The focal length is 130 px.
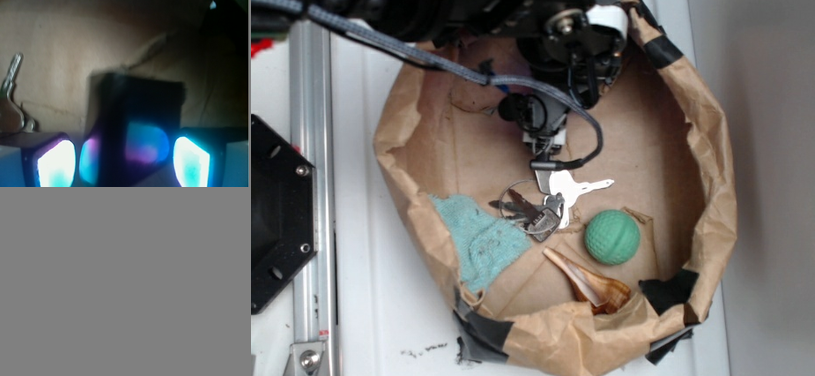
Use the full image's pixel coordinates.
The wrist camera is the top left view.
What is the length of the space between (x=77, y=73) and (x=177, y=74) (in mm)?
68

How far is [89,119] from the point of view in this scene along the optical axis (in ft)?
0.267

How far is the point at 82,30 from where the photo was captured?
0.280ft

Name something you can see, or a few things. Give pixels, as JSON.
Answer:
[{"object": "black box", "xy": [134, 116]}]

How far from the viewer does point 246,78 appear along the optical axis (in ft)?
0.309

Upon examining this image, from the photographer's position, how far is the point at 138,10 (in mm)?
89

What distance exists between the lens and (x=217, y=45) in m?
0.093

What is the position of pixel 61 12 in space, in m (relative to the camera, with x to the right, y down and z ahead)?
(-0.039, -0.058, 0.085)

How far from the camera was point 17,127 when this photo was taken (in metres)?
0.078

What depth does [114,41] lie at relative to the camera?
0.284ft

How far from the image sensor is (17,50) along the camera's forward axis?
3.20 inches

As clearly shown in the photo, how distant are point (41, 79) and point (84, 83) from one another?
0.094 feet

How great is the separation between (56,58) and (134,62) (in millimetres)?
52

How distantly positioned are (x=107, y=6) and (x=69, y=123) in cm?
8.4

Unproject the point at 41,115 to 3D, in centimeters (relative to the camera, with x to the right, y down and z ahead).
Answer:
(-4.9, 1.3, 8.0)
